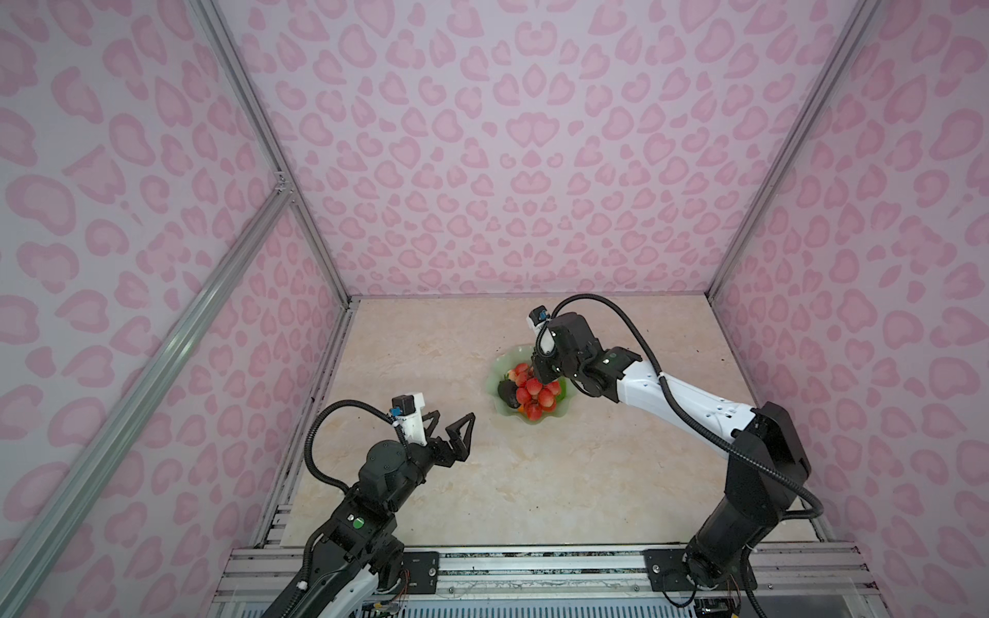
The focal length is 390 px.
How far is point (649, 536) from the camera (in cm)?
79.8
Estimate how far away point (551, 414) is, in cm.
89.4
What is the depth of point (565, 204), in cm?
103.5
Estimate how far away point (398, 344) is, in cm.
111.5
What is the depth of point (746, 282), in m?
1.11
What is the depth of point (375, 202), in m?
1.02
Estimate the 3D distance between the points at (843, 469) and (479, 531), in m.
0.78
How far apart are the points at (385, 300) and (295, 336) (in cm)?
30.0
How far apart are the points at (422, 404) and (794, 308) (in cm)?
90.5
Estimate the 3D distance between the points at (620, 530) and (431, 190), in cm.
91.3
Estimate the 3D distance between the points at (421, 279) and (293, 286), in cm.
35.9
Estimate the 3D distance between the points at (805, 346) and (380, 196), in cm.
110.7
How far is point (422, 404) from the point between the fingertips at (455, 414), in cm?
10.5
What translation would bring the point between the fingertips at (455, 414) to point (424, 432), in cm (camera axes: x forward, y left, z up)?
-10.0, 3.9, -0.9
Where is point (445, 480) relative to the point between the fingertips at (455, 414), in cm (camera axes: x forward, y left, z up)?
10.6, 3.7, -17.2
